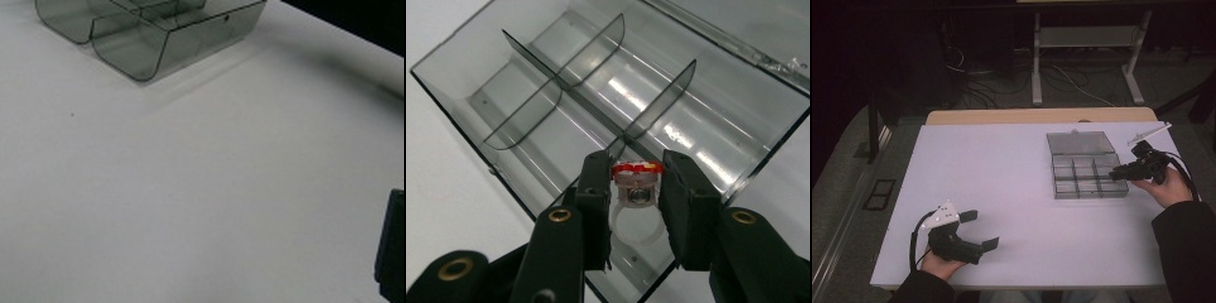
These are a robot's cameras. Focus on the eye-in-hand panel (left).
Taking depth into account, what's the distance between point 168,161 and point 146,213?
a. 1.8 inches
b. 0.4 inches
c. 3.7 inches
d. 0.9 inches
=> a
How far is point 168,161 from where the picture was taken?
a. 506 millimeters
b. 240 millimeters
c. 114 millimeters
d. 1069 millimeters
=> b
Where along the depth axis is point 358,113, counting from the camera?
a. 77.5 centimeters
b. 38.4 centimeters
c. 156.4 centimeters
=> b
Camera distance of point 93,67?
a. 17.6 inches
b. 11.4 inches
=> b
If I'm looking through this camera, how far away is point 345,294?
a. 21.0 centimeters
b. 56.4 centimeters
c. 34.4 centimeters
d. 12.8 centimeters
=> a
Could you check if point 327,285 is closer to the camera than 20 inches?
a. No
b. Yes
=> b
